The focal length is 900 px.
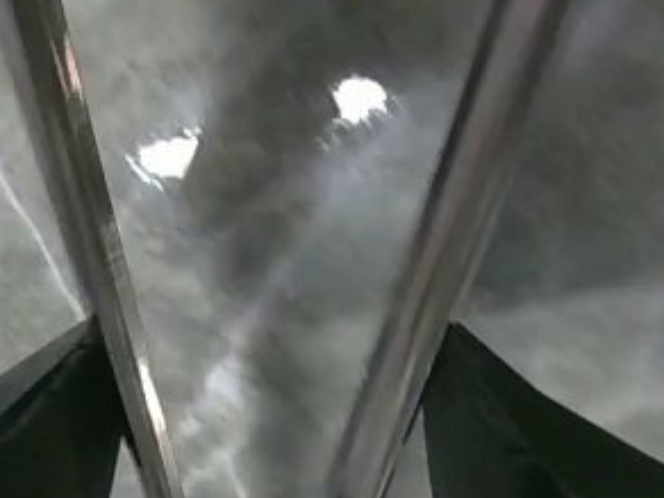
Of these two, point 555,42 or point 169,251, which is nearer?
point 555,42

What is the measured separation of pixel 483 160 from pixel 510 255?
1.9cm

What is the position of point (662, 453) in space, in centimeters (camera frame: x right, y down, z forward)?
(6.1, 3.8, 16.7)

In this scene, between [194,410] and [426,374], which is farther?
[194,410]

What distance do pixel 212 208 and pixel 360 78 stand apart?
0.038m

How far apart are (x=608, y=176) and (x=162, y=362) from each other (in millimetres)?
96

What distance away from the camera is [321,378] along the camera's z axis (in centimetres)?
17.5

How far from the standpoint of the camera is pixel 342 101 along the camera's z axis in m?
0.135

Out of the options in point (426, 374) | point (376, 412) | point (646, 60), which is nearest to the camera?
point (646, 60)

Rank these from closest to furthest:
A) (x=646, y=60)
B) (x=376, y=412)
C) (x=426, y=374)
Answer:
(x=646, y=60)
(x=426, y=374)
(x=376, y=412)

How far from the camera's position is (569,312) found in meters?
0.151

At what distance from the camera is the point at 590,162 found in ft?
0.434

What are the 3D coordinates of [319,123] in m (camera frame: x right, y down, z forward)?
(-0.002, -0.019, 0.139)

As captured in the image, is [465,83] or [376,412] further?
[376,412]

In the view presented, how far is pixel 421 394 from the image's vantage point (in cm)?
15.4

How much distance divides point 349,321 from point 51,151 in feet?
0.199

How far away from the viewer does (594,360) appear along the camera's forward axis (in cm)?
15.6

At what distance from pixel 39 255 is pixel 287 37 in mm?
72

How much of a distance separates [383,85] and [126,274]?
0.065 metres

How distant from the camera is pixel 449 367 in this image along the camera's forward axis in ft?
0.403

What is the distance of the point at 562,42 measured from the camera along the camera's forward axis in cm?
12.0

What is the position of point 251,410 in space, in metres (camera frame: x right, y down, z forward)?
(-0.017, 0.033, 0.186)

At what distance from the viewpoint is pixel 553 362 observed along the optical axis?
0.159 m
